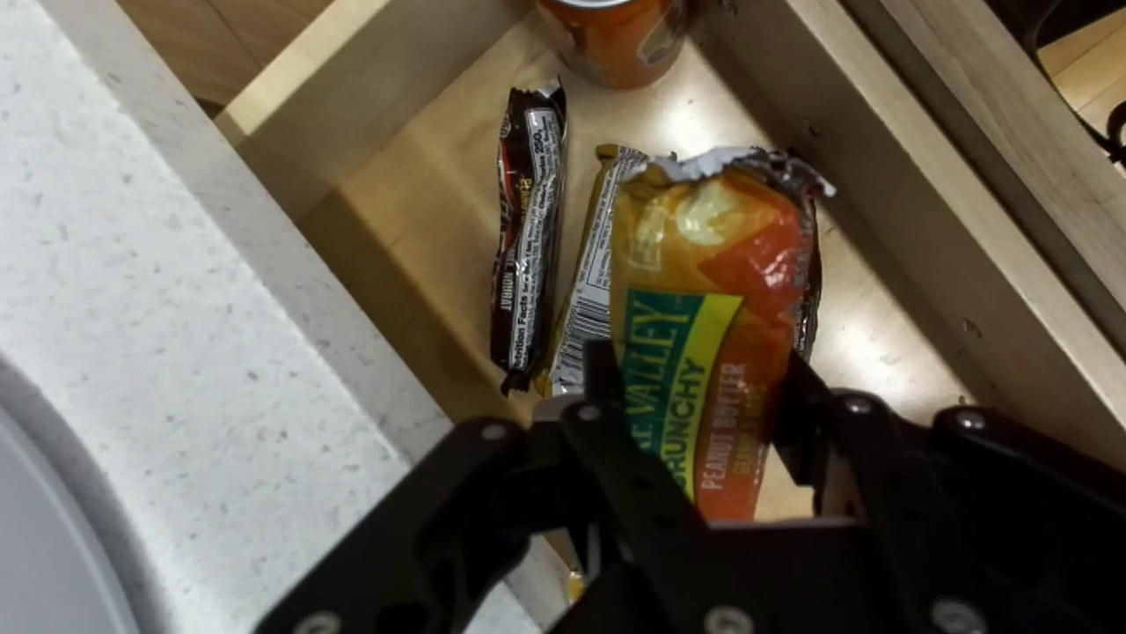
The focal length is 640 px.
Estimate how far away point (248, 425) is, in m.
0.17
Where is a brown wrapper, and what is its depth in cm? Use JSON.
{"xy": [533, 129], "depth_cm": 27.0}
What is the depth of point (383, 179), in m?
0.31
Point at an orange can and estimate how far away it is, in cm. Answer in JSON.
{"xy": [619, 36], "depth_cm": 21.3}
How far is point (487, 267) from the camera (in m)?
0.31
